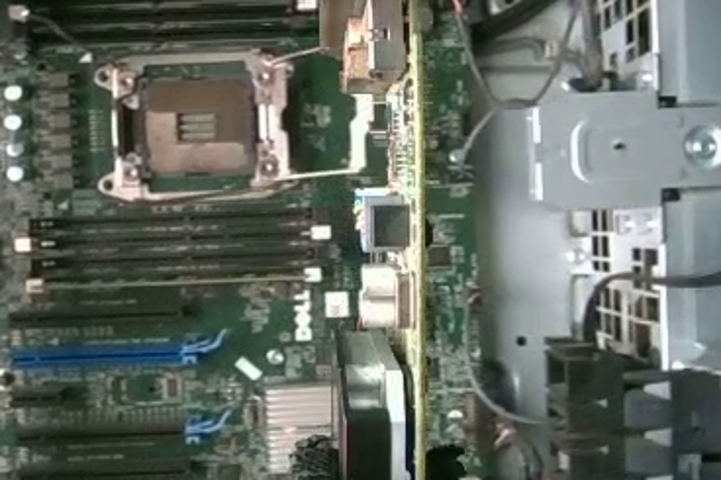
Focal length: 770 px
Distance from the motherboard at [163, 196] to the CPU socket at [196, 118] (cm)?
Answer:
4.4cm.
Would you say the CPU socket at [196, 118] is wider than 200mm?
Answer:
No.
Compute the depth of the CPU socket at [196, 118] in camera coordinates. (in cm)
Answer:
39.9cm.
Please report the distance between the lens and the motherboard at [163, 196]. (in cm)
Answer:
39.9cm.
